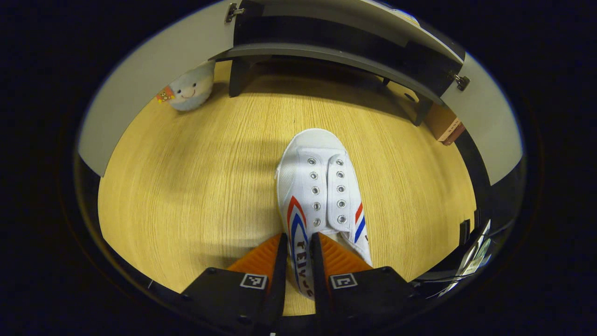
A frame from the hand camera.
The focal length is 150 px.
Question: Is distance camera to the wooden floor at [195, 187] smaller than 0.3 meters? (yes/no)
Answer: Yes.

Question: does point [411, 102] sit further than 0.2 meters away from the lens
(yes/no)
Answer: Yes.

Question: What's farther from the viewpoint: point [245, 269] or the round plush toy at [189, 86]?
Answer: round plush toy at [189, 86]

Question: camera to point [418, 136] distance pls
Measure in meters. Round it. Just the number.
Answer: 0.29

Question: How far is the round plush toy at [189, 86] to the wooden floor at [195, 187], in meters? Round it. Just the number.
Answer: 0.20

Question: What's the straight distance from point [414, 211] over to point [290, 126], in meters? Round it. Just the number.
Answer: 0.28

